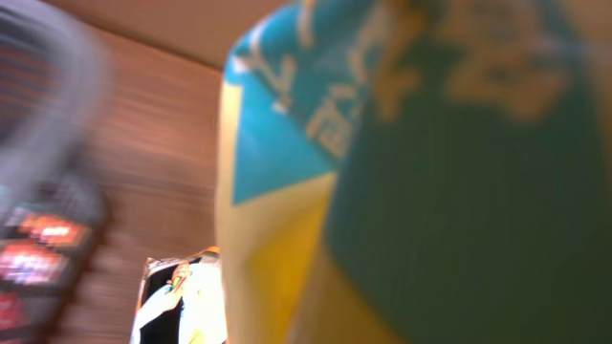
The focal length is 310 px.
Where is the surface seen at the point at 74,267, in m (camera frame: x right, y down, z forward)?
(-0.275, 0.111, 0.363)

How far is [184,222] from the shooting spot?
463mm

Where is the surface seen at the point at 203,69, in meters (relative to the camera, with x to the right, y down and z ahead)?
(-0.194, -0.195, 0.581)

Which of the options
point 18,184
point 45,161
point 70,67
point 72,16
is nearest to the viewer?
point 18,184

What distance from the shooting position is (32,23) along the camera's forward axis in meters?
0.51

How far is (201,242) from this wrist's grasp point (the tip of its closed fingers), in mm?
401

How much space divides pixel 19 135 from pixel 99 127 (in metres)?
0.10

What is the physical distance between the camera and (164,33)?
54.9 centimetres

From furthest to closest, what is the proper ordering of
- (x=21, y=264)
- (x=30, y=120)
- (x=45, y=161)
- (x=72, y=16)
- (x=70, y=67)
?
(x=72, y=16), (x=70, y=67), (x=30, y=120), (x=45, y=161), (x=21, y=264)

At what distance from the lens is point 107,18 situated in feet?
1.76

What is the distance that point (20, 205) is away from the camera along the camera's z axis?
37.7 cm

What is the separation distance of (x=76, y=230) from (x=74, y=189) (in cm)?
6.2

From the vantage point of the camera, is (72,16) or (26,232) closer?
(26,232)

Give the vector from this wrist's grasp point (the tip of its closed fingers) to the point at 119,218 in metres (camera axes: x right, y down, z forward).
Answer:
(-0.265, 0.031, 0.341)

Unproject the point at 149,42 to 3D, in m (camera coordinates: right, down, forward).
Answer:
(-0.289, -0.240, 0.566)

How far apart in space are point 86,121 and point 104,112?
30mm

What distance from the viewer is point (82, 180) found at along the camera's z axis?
0.42 metres

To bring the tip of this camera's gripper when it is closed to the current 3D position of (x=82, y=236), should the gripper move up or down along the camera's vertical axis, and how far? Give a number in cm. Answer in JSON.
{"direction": "down", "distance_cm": 4.4}

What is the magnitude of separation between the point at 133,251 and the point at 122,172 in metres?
0.12

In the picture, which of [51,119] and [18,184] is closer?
[18,184]

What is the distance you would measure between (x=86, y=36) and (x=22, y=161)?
0.26 meters

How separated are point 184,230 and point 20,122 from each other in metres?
0.28

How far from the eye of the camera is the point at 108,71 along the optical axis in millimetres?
520

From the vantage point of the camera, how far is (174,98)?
1.768 feet

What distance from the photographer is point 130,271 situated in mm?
416
